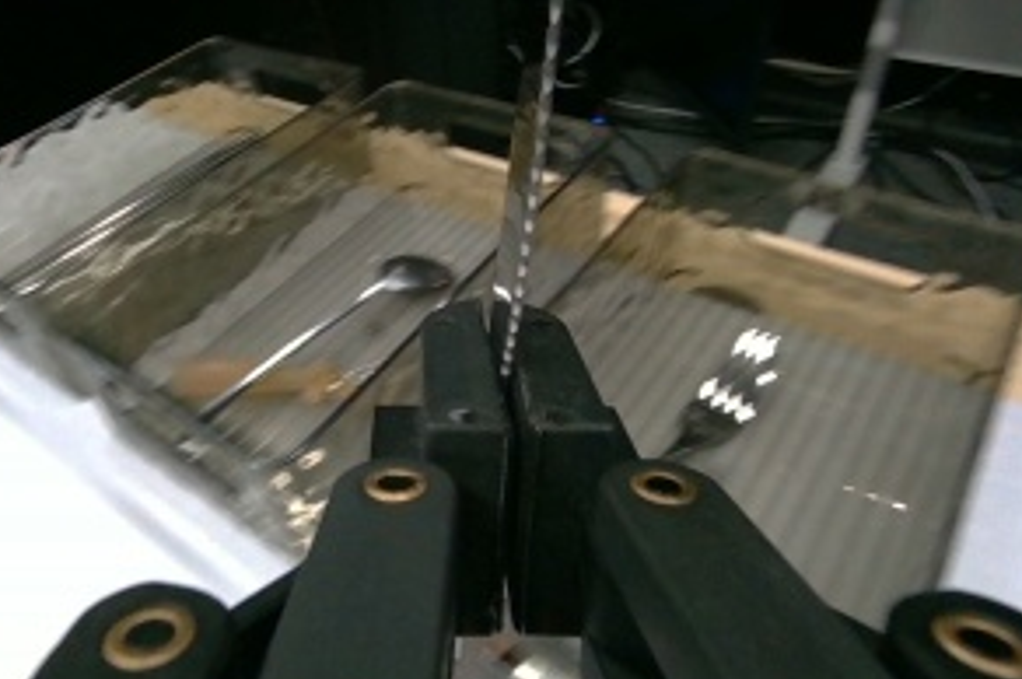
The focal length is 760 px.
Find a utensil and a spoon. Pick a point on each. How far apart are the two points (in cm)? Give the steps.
Utensil: pixel (722, 407), depth ~ 35.1 cm
Spoon: pixel (411, 274), depth ~ 43.4 cm
Gap across the image ~ 15.8 cm
Depth gap = 43.4 - 35.1 = 8.3 cm
Total distance = sqrt(gap across the image**2 + depth gap**2) = sqrt(15.8**2 + 8.3**2) = 17.8 cm
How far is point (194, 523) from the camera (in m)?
0.342
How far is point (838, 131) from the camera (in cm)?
166.3
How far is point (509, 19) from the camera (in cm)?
146.1
